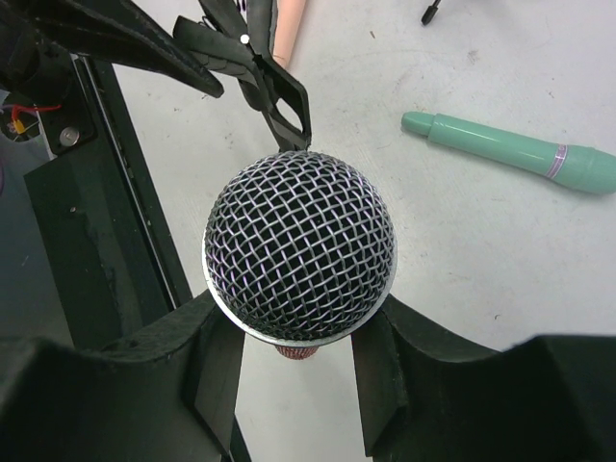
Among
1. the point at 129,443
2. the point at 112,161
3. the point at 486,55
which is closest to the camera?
the point at 129,443

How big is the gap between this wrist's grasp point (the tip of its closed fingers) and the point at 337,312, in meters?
0.056

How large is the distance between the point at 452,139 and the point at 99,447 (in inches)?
17.54

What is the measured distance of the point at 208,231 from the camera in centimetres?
10.2

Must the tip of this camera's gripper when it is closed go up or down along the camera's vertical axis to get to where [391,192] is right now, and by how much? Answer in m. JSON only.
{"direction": "up", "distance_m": 0.063}

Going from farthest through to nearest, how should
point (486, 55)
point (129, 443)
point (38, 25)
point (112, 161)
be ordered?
point (112, 161) > point (486, 55) > point (38, 25) > point (129, 443)

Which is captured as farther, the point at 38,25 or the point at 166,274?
the point at 166,274

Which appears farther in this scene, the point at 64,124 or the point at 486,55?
the point at 64,124

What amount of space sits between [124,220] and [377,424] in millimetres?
481

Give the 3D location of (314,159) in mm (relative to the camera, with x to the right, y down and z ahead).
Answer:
(2, -19, 101)

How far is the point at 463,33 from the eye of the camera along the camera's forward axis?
47.4 cm

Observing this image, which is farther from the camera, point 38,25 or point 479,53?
point 479,53

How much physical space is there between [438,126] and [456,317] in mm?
214

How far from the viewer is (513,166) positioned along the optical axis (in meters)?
0.435

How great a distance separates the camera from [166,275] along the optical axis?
1.574 feet

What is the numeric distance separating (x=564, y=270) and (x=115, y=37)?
1.495ft

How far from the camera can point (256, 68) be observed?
0.165 metres

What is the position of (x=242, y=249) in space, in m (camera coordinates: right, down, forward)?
(-0.015, 0.005, 0.091)

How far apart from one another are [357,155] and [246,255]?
15.58 inches

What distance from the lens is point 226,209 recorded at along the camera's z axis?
9.7 cm

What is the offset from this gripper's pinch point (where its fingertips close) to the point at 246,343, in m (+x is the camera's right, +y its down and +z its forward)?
(-0.067, 0.115, 0.296)

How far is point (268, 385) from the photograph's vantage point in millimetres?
433

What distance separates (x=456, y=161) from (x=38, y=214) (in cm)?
55.5

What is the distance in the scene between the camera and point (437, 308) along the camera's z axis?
420 mm

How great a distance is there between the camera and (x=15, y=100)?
54.6cm

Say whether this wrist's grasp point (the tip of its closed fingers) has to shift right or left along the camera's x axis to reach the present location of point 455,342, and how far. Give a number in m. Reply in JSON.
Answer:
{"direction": "right", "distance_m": 0.034}

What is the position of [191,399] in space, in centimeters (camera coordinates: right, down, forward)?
(-2.2, 3.3, 7.4)
